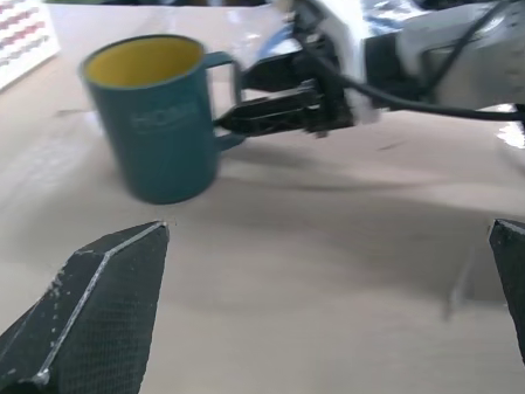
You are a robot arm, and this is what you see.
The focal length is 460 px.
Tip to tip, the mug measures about 11.7 centimeters.
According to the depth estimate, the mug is 28.3 centimeters from the camera.
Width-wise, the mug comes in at 7.3 centimeters.
